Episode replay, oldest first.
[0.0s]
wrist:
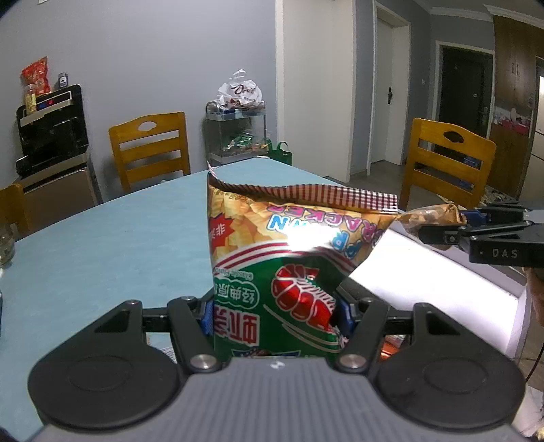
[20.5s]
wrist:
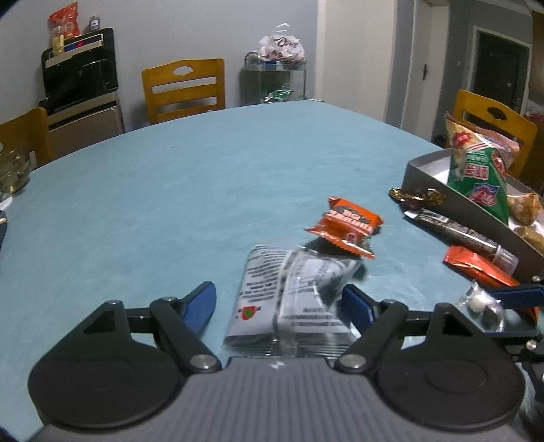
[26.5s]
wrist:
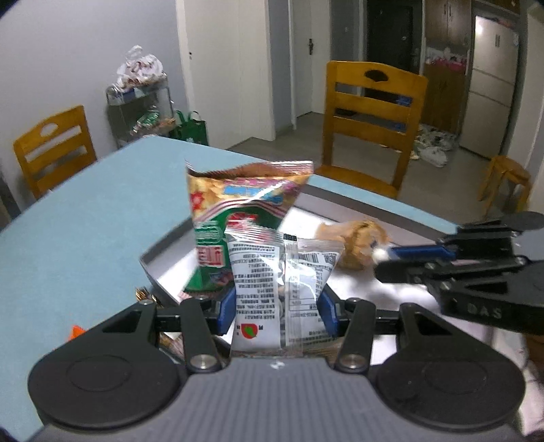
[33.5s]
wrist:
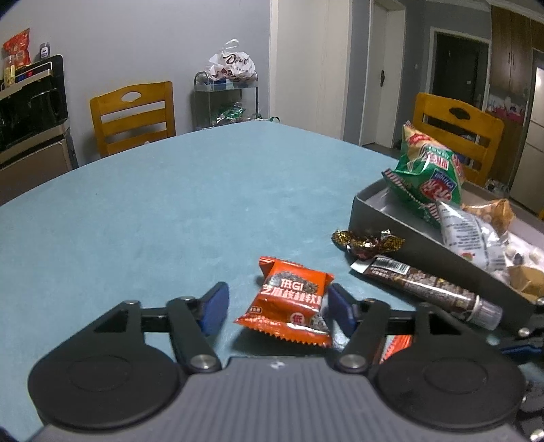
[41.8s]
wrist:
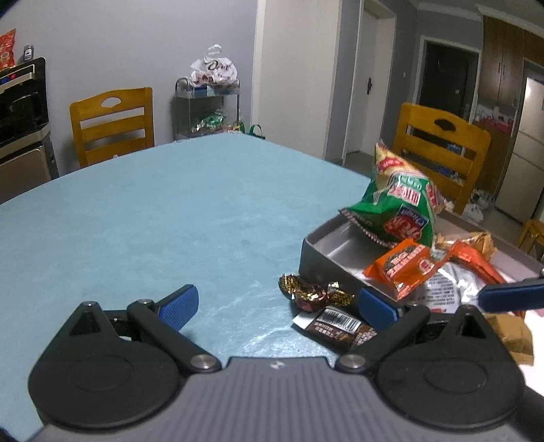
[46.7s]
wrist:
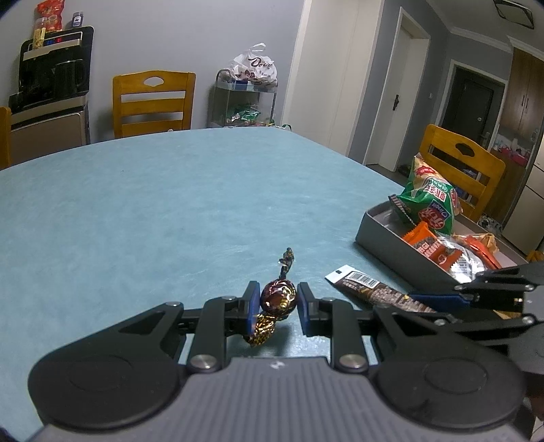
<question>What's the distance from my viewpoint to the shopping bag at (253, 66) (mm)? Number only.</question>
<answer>1155</answer>
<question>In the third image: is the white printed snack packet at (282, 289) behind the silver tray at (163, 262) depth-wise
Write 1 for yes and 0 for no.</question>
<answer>0</answer>
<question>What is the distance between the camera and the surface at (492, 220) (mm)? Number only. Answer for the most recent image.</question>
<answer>2504</answer>
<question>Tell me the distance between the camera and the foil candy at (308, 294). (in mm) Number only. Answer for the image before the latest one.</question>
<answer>178</answer>
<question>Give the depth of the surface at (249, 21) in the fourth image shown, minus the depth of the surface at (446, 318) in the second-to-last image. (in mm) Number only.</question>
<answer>1153</answer>
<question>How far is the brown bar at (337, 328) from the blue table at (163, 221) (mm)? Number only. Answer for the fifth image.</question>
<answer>222</answer>
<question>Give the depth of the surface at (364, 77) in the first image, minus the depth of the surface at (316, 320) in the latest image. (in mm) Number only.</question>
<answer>2055</answer>
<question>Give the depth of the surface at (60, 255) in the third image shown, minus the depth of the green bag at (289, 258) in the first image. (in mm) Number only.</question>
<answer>168</answer>
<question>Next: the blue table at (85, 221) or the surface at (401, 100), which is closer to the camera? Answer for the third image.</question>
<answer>blue table at (85, 221)</answer>
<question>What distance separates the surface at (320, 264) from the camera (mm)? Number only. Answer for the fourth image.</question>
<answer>207</answer>
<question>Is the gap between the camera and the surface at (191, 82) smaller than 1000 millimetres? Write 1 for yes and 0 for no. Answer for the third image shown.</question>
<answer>0</answer>
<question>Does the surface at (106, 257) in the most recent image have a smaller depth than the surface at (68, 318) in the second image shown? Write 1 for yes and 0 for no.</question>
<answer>0</answer>
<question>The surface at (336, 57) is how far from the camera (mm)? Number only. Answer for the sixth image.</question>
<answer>1859</answer>
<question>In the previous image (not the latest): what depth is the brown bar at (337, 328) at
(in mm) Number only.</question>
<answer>159</answer>
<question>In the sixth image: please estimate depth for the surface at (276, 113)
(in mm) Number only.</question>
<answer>1713</answer>
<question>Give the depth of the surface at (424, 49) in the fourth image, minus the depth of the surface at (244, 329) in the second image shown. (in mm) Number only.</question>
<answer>2708</answer>
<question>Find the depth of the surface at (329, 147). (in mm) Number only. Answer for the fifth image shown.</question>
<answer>2459</answer>
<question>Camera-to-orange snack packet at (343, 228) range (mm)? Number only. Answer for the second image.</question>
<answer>189</answer>
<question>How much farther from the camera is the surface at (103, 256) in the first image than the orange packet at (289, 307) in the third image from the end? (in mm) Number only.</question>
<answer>244</answer>
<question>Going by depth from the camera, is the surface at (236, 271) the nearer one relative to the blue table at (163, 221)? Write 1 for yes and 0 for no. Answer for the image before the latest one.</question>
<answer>1</answer>
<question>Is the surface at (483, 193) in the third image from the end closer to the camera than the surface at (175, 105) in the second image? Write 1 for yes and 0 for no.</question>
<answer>1</answer>
